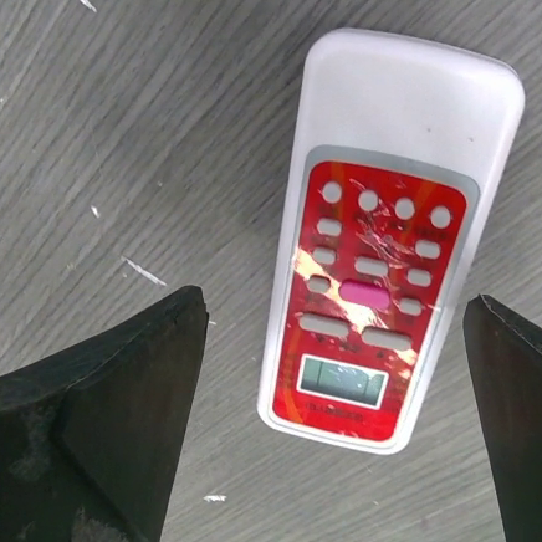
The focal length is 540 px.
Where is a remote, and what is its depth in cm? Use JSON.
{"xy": [409, 103], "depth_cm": 12.9}
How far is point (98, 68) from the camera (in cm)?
15.2
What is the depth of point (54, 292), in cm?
19.3
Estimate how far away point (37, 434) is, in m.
0.07
